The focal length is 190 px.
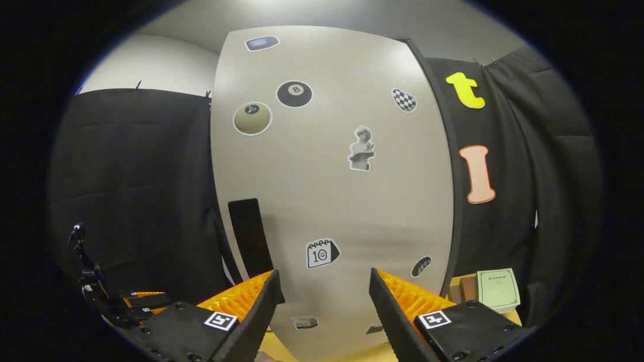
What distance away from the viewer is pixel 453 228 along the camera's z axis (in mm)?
269

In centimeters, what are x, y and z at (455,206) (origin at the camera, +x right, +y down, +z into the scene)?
(23.7, 4.7, 26.6)

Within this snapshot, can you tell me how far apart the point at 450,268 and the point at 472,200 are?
1.890 ft

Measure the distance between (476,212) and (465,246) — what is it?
0.194 meters

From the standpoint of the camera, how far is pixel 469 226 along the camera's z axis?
646 mm

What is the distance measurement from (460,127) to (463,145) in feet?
0.341

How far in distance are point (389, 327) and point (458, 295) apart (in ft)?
2.385

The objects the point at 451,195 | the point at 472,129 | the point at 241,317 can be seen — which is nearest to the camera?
the point at 241,317

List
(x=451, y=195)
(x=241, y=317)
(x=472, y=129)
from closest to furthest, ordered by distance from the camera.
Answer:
(x=241, y=317) < (x=451, y=195) < (x=472, y=129)

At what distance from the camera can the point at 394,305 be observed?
7.9 cm

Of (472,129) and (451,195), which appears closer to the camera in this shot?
(451,195)

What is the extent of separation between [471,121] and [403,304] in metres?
1.002

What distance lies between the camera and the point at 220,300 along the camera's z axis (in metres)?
0.079

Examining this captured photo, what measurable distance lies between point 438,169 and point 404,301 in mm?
256

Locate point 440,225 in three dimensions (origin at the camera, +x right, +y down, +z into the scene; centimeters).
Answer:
(20.6, 8.4, 26.7)

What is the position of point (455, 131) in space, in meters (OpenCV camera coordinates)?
(0.627, -0.280, 0.685)

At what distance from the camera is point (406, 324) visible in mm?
57

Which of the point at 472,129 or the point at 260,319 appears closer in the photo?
the point at 260,319

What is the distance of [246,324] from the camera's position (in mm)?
59

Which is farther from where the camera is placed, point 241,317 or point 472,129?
point 472,129

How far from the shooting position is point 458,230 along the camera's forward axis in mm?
270

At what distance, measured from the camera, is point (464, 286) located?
0.446m

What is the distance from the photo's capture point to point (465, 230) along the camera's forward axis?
650mm
